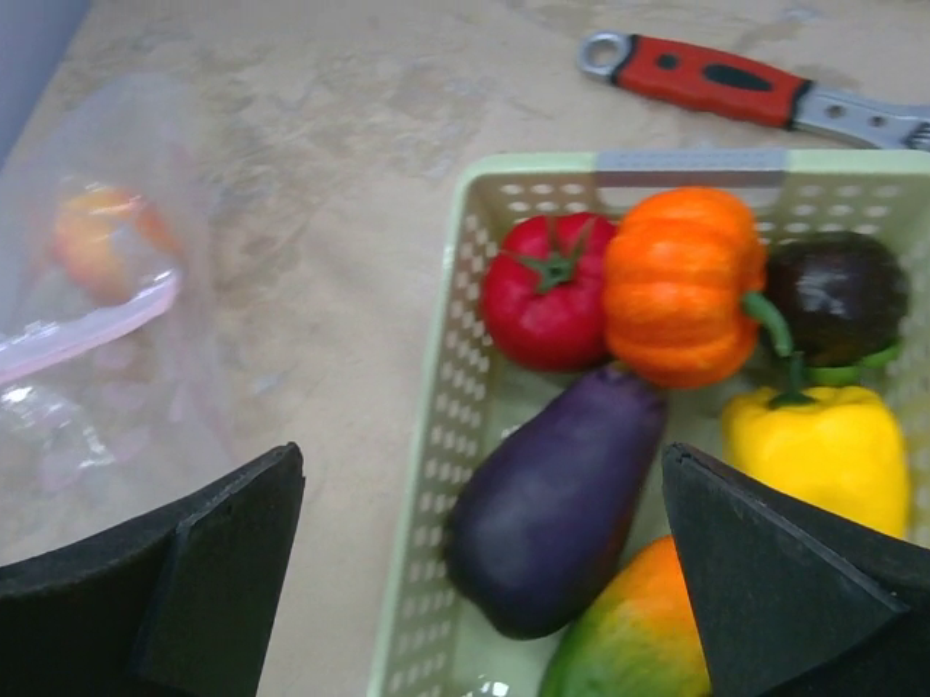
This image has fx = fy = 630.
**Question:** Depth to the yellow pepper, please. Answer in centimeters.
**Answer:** 24.1

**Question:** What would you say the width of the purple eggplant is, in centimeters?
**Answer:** 6.9

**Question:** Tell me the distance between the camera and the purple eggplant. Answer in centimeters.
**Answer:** 26.1

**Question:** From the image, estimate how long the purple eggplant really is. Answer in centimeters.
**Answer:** 12.1

